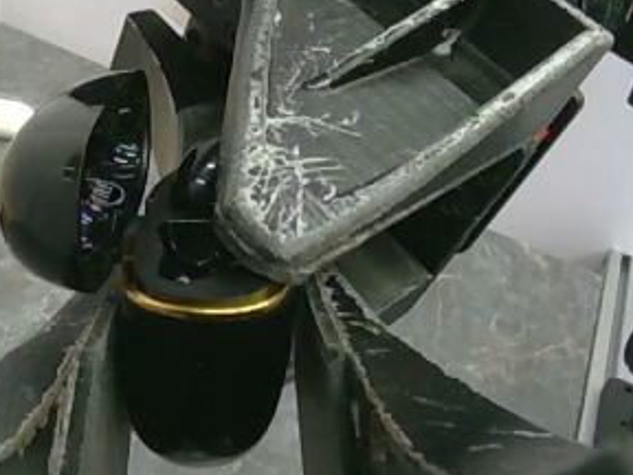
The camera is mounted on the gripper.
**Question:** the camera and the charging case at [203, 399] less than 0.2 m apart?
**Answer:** yes

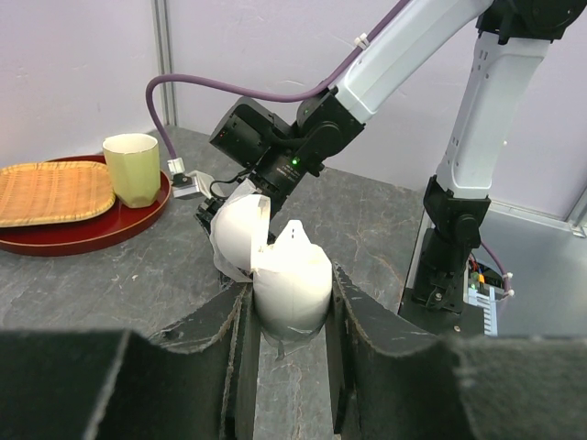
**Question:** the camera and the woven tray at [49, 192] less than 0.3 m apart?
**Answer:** no

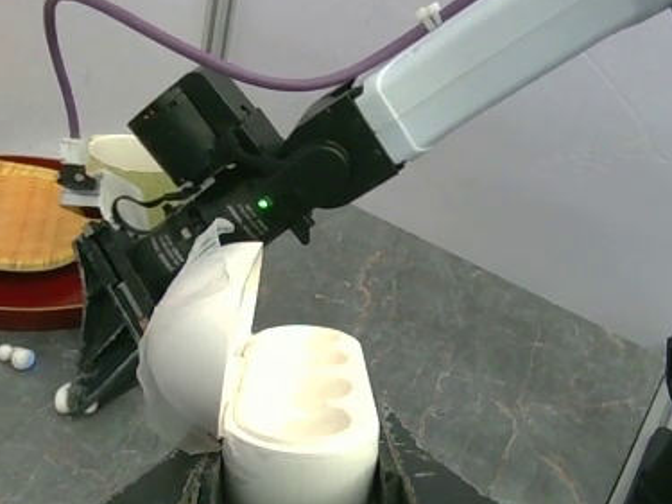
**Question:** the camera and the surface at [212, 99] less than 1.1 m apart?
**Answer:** yes

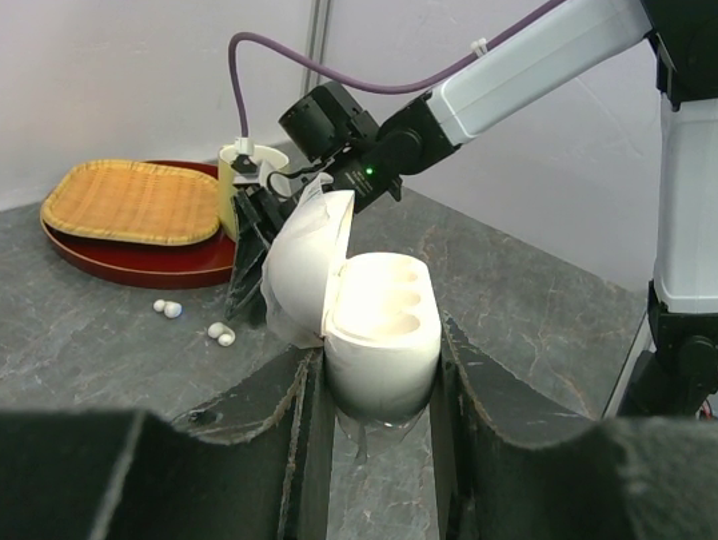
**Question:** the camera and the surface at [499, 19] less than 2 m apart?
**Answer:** yes

